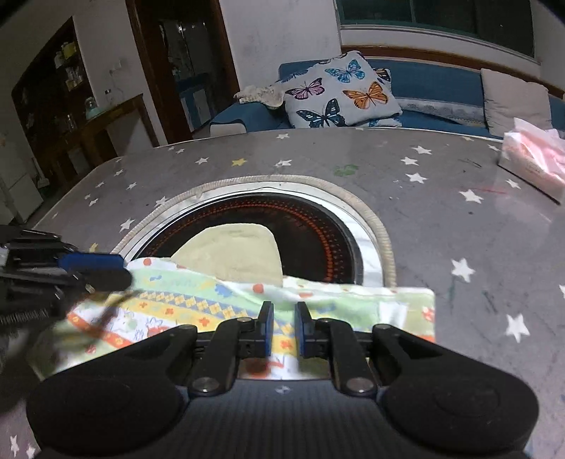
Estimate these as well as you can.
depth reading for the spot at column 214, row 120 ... 115.6 centimetres.
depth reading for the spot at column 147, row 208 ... 34.0 centimetres.
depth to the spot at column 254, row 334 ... 9.8 centimetres.
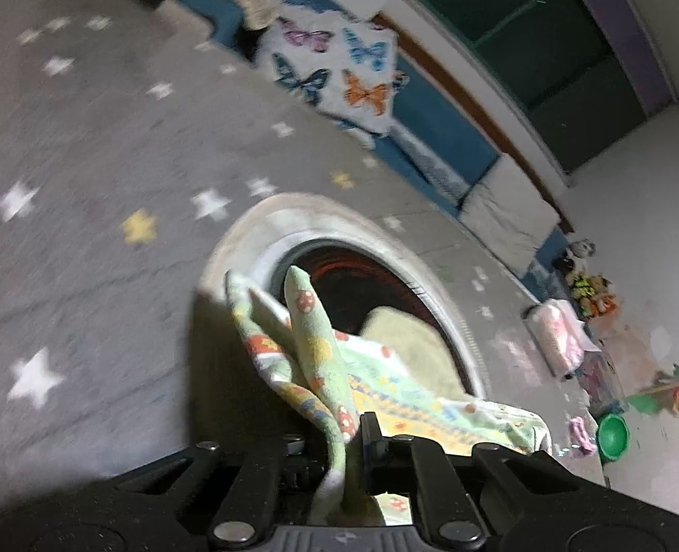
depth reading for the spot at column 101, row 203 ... 19.5 centimetres.
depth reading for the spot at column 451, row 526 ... 5.5 centimetres.
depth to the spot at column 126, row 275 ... 18.3 centimetres.
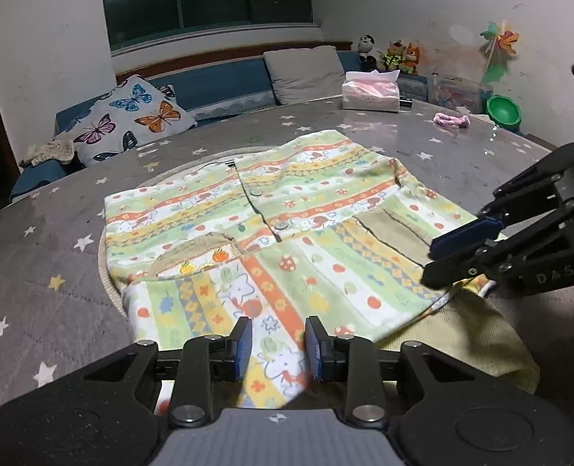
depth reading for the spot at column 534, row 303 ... 18.0 centimetres.
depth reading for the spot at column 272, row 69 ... 189.2 centimetres.
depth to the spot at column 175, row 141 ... 52.1 centimetres.
